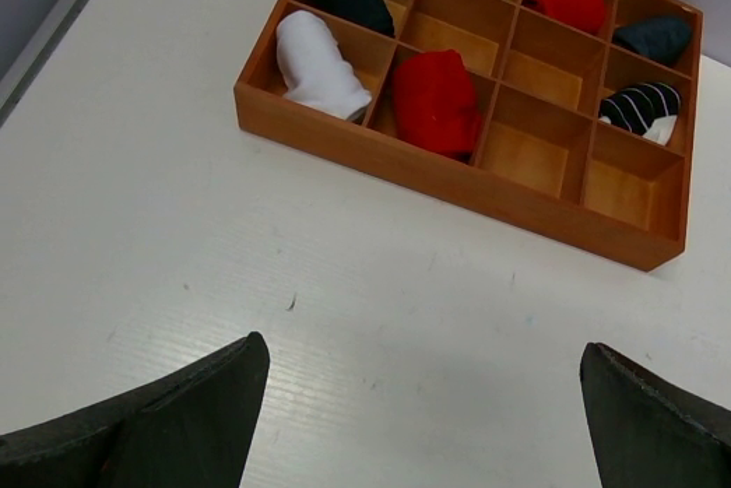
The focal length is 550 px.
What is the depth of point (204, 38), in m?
0.422
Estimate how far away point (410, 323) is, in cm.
39.3
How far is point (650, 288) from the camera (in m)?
0.455
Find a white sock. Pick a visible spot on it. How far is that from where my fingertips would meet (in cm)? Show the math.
Where the fingertips would meet: pixel (423, 352), depth ≈ 14.9 cm
White sock: pixel (322, 81), depth ≈ 37.5 cm
Forward = object depth - fingertip depth = 37.5 - 14.9 = 22.6 cm
Right of the fingertips ≈ -7.9 cm
Down from the fingertips ≈ -15.9 cm
Total distance = √(forward² + right² + down²) = √(22.6² + (-7.9)² + (-15.9)²) = 28.7 cm
